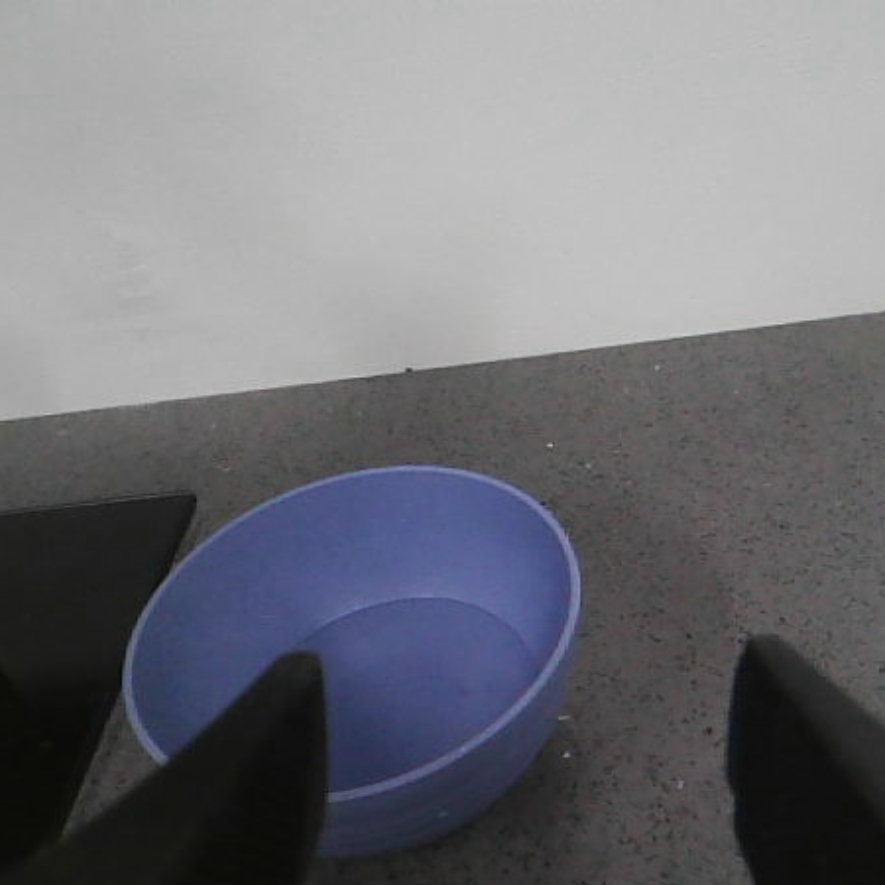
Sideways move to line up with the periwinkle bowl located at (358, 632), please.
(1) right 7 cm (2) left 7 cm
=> 2
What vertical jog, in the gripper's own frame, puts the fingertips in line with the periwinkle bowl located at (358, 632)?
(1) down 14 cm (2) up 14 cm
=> 1
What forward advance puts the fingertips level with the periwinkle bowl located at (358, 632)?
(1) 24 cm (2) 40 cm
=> 1
